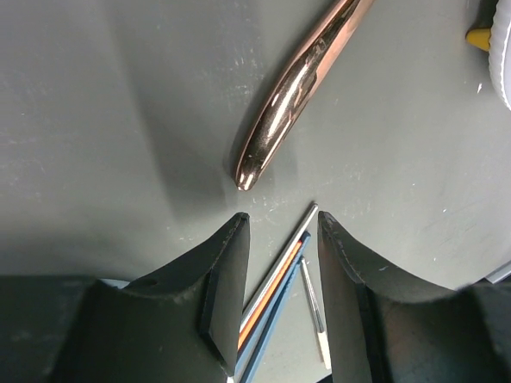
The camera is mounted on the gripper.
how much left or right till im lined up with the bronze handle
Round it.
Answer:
About 1 cm to the right, I think.
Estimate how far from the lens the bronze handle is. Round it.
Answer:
13 cm.
